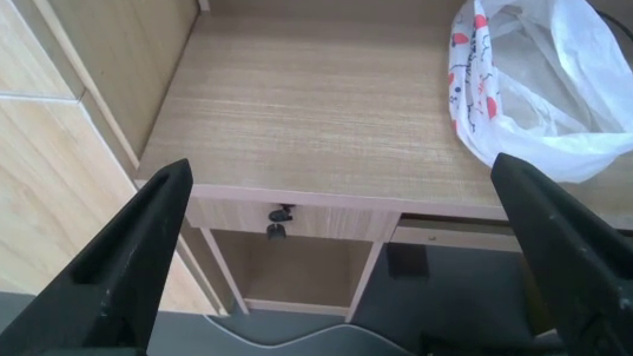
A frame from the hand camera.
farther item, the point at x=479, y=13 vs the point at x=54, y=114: The point at x=479, y=13.
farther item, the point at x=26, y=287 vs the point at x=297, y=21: The point at x=26, y=287.
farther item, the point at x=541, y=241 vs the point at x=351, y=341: The point at x=351, y=341.
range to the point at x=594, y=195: 44.3cm.
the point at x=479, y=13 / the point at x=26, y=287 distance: 104.6cm.
